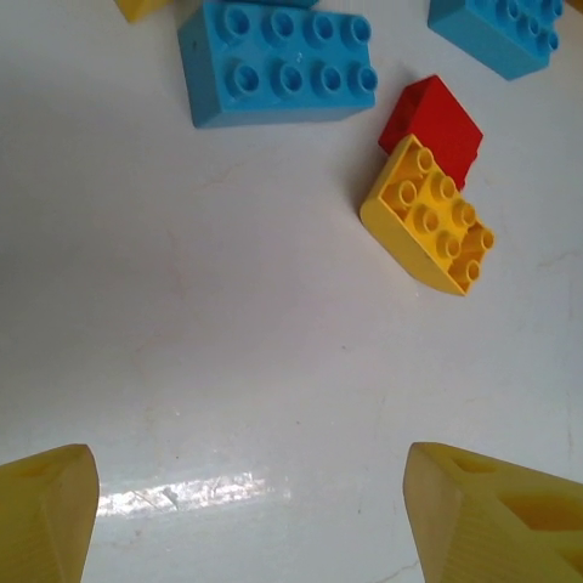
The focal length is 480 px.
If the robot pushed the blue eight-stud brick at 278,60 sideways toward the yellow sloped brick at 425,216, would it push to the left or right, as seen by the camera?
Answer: Right.
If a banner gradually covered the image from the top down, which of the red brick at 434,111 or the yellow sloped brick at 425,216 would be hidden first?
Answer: The red brick.
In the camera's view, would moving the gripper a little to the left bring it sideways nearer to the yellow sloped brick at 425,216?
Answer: No.
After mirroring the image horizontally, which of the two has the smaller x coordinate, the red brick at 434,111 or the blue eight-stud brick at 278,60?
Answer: The red brick.
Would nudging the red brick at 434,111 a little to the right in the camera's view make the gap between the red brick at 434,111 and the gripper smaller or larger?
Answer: Larger.
